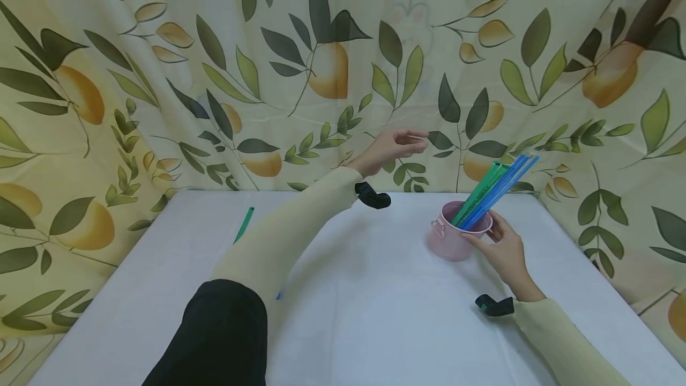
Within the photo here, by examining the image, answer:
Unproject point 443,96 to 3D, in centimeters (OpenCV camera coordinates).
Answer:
(22.1, -21.4, 51.0)

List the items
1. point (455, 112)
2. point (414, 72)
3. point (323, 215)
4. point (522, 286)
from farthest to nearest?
point (455, 112) > point (414, 72) > point (522, 286) > point (323, 215)

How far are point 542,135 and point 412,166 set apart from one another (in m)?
0.290

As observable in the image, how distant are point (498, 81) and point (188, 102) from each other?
2.099 ft

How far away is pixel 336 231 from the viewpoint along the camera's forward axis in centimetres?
59.7

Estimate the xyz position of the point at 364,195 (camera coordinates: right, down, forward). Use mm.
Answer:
(49, 3, 394)

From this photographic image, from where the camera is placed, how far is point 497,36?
1.450 ft

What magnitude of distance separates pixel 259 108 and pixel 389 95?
269 mm

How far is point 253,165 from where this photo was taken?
66.4 cm

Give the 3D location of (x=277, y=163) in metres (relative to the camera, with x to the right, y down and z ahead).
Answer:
(-0.138, -0.083, 0.655)

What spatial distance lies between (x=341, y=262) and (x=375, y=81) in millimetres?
405

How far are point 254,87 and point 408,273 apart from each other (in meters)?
0.517

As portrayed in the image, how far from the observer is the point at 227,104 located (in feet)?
1.781

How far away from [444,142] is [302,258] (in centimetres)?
43.1

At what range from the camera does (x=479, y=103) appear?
20.93 inches

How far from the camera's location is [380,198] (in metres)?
0.399

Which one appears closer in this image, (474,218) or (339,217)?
(474,218)

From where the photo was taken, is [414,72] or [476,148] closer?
[414,72]

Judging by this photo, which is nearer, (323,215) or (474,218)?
(323,215)

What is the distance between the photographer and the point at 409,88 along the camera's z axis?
50.5 centimetres

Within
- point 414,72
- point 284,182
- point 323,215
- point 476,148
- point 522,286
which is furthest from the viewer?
point 284,182

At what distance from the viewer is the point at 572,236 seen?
0.568 metres

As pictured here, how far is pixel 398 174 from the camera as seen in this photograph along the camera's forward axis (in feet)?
2.184
